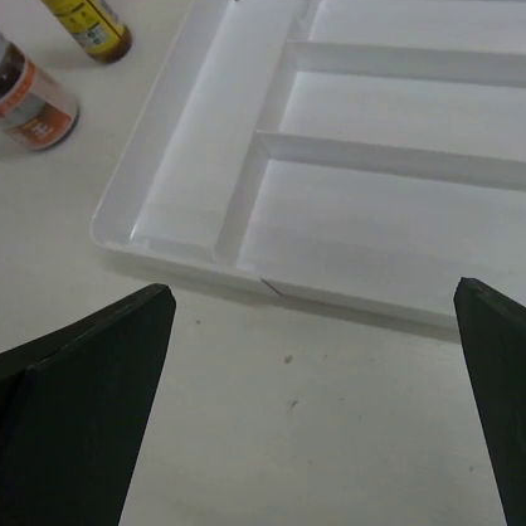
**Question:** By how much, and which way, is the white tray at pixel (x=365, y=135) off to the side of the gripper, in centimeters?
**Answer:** 3.3 cm right

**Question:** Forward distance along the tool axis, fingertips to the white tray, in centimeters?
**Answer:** About 20.5 cm

